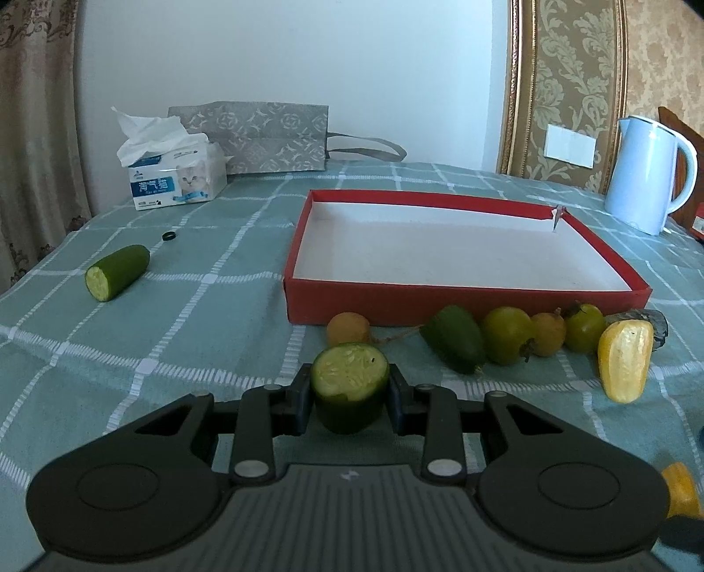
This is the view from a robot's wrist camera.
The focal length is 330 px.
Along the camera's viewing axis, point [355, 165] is 597 millimetres out.
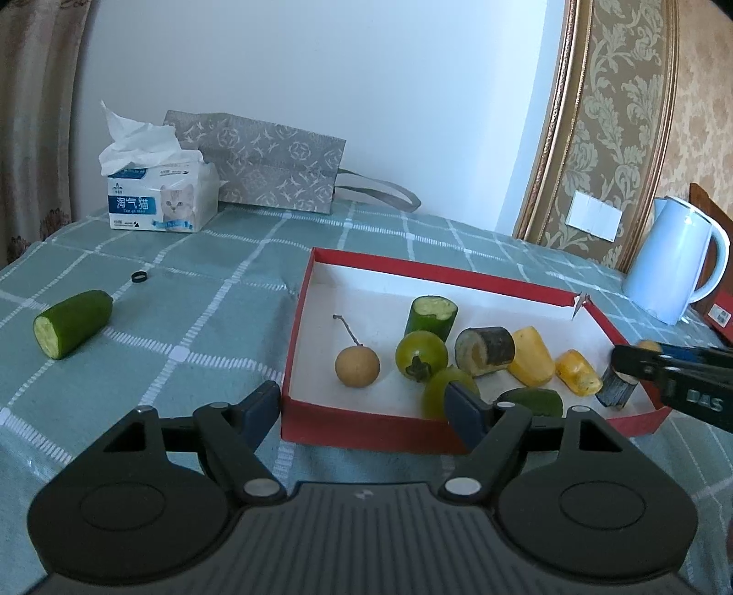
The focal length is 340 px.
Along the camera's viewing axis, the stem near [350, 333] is 261 millimetres out.
